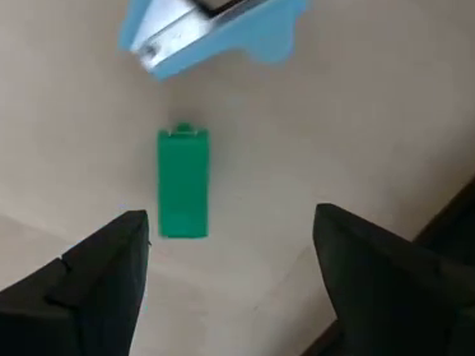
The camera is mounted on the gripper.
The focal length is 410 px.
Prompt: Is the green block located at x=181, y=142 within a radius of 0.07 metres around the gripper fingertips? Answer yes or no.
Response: Yes.

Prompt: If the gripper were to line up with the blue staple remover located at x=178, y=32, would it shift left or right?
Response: Left.

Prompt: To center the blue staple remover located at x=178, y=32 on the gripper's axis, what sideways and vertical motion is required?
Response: Left by 0.5 inches, up by 1.8 inches.

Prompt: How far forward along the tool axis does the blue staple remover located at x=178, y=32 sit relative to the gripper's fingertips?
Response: 1.0 inches.

